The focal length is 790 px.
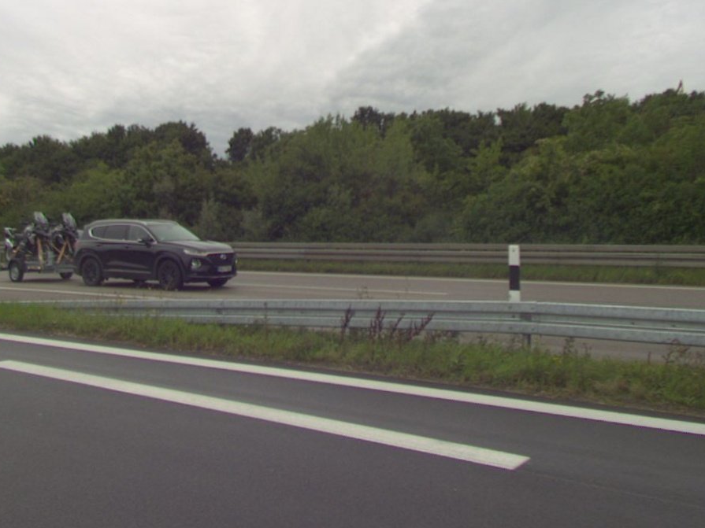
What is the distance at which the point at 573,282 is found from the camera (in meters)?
20.5

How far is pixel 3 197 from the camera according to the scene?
41526 mm

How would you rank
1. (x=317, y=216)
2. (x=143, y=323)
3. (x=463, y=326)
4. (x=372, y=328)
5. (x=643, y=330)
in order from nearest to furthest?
(x=643, y=330)
(x=463, y=326)
(x=372, y=328)
(x=143, y=323)
(x=317, y=216)

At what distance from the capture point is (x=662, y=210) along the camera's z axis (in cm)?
2262

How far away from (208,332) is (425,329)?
2701mm

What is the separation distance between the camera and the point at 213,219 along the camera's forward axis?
96.8ft

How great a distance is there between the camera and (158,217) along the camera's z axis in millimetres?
32902

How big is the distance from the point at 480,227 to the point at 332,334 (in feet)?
58.0

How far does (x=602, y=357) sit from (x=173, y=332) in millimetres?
4891

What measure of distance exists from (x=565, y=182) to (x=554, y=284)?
4.98 metres

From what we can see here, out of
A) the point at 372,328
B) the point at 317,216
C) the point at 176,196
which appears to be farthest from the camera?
the point at 176,196

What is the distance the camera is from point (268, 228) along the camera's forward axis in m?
29.2

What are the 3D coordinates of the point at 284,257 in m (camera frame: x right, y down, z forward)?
(-2.27, -0.21, 25.82)

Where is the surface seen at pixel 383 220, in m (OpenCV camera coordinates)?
(1.01, -1.48, 27.55)

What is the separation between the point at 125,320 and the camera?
34.1 ft

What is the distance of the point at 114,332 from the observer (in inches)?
399

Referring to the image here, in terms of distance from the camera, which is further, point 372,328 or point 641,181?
point 641,181

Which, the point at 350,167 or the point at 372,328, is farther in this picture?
the point at 350,167

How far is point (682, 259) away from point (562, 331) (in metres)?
13.7

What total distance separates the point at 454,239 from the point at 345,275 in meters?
4.19

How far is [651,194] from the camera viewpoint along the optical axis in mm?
22893

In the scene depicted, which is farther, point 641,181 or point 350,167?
point 350,167

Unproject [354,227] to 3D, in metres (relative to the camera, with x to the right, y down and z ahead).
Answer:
(0.00, -1.24, 27.53)
